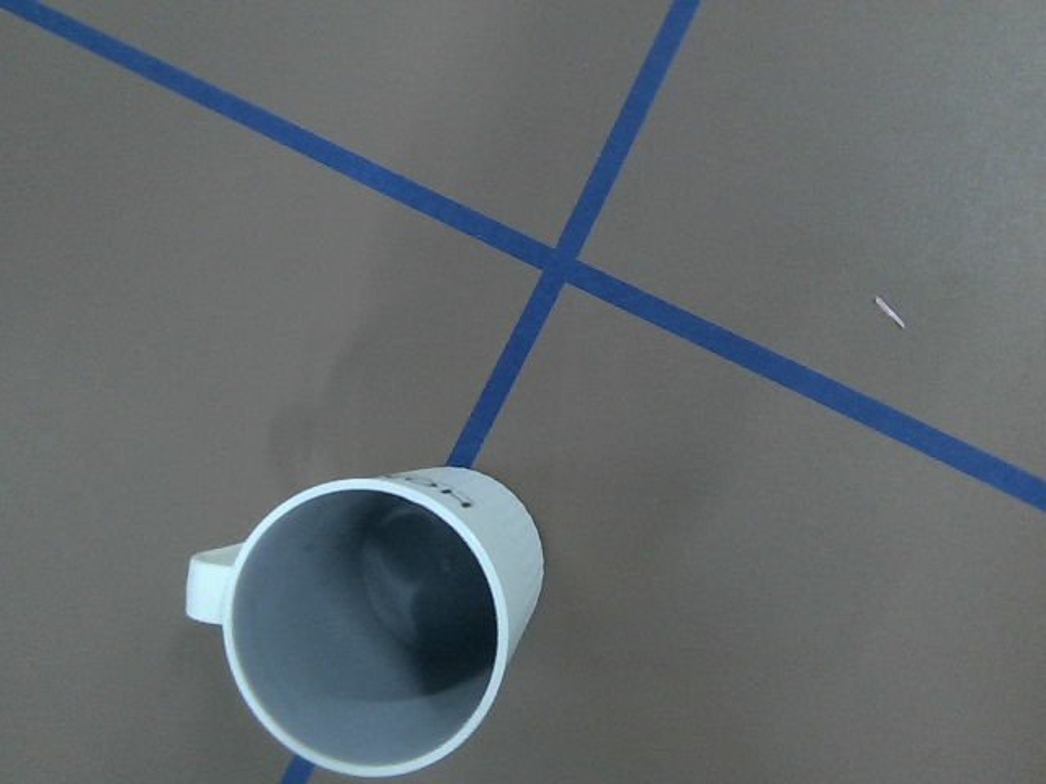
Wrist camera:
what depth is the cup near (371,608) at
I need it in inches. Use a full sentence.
From where the picture was taken, the cup near (371,608) is about 11.8 inches away.

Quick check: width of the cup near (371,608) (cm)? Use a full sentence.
The estimated width of the cup near (371,608) is 11.2 centimeters.

